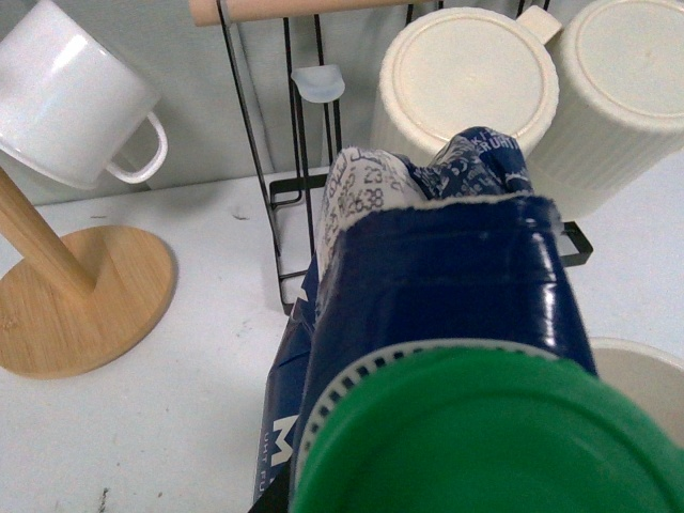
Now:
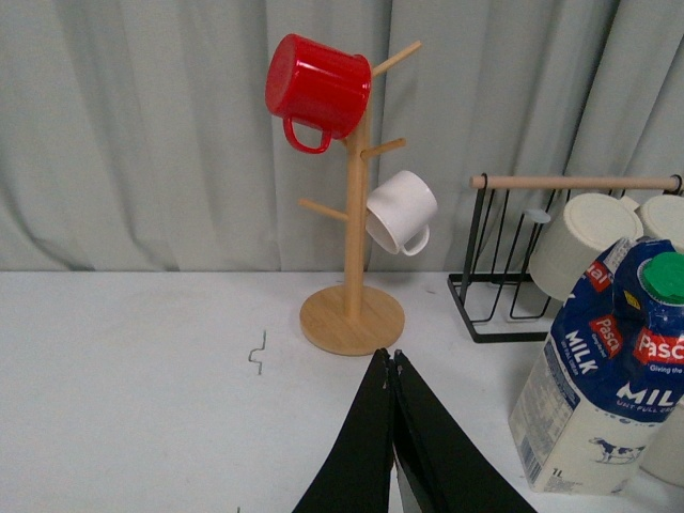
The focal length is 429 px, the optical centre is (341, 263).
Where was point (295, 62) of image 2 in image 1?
out of view
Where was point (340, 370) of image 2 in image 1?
[31, 412]
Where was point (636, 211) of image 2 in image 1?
[550, 43]
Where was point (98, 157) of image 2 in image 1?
out of view
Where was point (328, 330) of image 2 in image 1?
[21, 335]
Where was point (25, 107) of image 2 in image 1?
out of view
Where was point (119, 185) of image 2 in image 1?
out of view
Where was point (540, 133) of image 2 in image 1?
out of view
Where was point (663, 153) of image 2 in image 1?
out of view
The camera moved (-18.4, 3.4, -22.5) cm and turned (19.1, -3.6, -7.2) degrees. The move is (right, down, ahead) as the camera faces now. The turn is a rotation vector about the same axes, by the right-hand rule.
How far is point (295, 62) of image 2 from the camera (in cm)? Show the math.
In image 1: out of view, so can't triangulate
Estimated depth ≈ 32.7 cm
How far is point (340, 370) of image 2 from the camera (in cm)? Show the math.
In image 1: (31, 412)
Lens distortion: small
Corrected for the turn = (31, 412) rotated by (-19.1, 3.6, 7.2) degrees = (-6, 540)
Parallax in x = -6 - 340 = -346 px
Pixels from centre = -6 - 341 = -347 px
Depth = (focal length · move right - pixels from centre · move ahead) / parallax = (429 · (-18.4) - (-347) · (-22.5)) / (-346) = (-7893.6 - 7807.5) / (-346) = -15701.1 / (-346) = 45.4 cm
